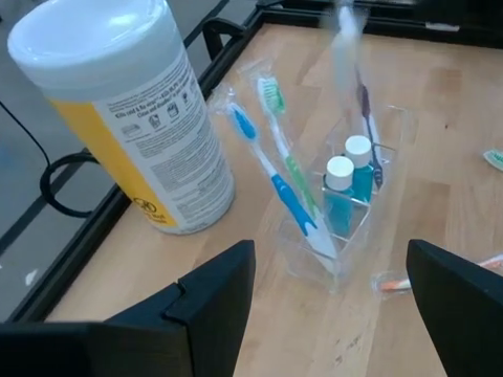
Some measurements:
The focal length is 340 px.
After releasing the small blue bottle near (339,205), which way in the camera image should the wrist move to get to the white cylinder near (99,51), right or left?
(A) left
(B) right
A
From the camera's viewpoint, would 'go right of the small blue bottle near (339,205)' be a good hint for finding the white cylinder near (99,51)?
(A) no
(B) yes
A
